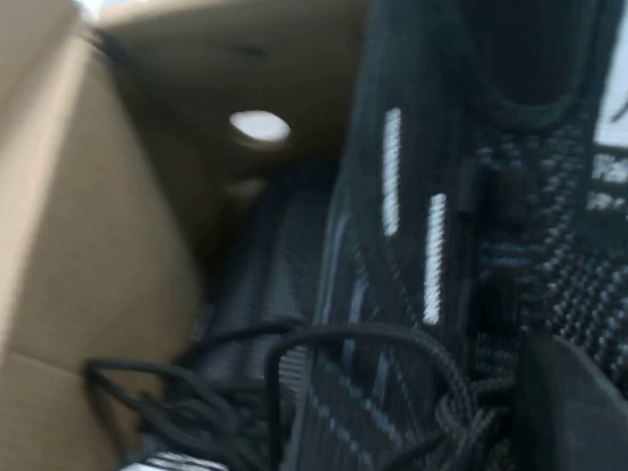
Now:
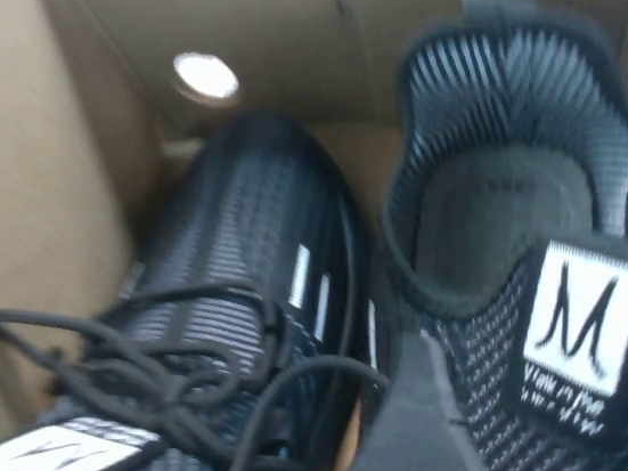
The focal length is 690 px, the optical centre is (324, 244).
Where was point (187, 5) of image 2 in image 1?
[235, 77]
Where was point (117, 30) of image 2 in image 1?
[177, 100]
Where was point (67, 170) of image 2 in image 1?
[143, 228]
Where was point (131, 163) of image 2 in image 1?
[198, 209]
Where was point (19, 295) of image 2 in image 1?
[110, 345]
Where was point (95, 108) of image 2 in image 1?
[163, 168]
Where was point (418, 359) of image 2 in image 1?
on the gripper
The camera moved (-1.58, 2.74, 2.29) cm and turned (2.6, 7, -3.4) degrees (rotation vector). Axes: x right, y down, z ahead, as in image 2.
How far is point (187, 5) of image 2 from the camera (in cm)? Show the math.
In image 1: (235, 77)
Lens distortion: small
With the camera's turn undone = (235, 77) rotated by (-2.6, -7, 3.4) degrees = (158, 99)
Shift in y = 99 - 5 = 94 px
Pixels from centre = 99 - 244 = -145 px
Depth = (focal length × move down - pixels from centre × move ahead) / shift = (690 × 2.74 - (-145) × 2.29) / 94 = (1890.6 - (-332.05)) / 94 = 2222.65 / 94 = 23.6 cm
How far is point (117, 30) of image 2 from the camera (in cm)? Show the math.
In image 1: (177, 100)
Lens distortion: small
With the camera's turn undone = (177, 100) rotated by (-2.6, -7, 3.4) degrees = (96, 117)
Shift in y = 117 - 30 = 87 px
Pixels from centre = 117 - 244 = -127 px
Depth = (focal length × move down - pixels from centre × move ahead) / shift = (690 × 2.74 - (-127) × 2.29) / 87 = (1890.6 - (-290.83)) / 87 = 2181.43 / 87 = 25.1 cm
